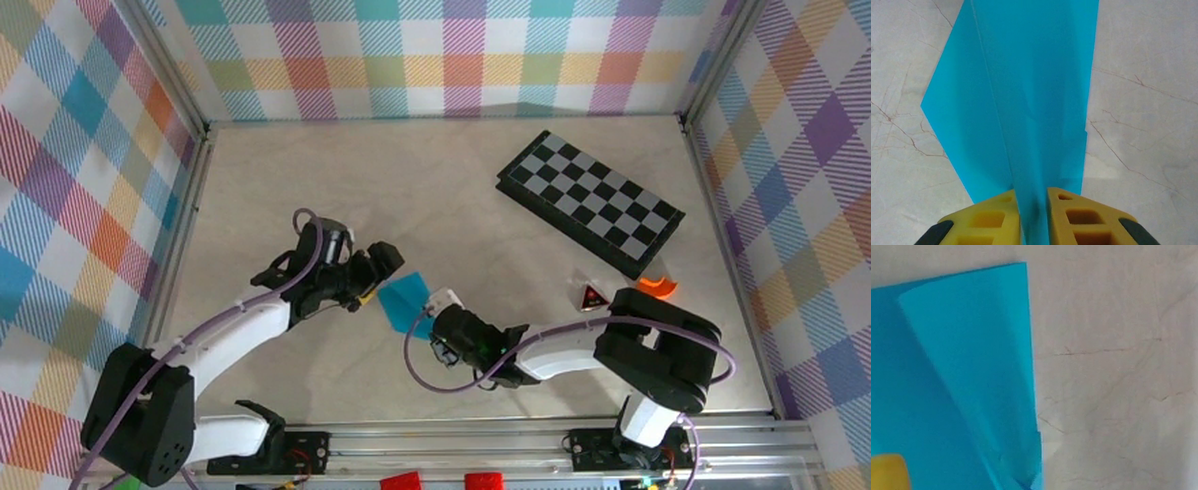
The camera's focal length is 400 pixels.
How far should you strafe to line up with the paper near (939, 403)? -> Left 5.6cm.
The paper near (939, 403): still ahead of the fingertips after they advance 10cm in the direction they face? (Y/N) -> N.
